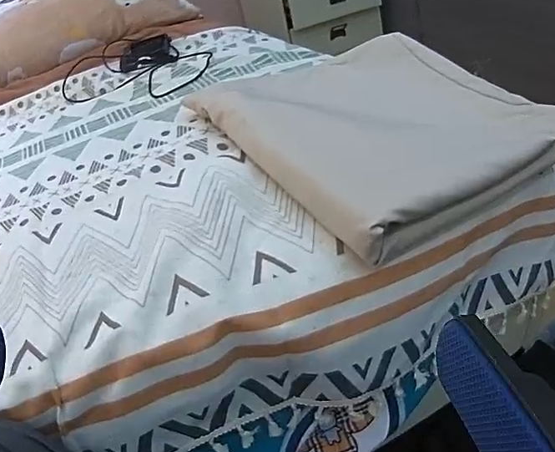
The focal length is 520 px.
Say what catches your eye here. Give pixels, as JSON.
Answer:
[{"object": "bed", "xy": [95, 242]}, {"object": "nightstand", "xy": [316, 0]}]

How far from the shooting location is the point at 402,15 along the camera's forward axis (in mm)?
1746

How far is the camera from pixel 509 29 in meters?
1.387

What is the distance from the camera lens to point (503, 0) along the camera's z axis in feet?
4.453

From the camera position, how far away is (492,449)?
0.308 feet
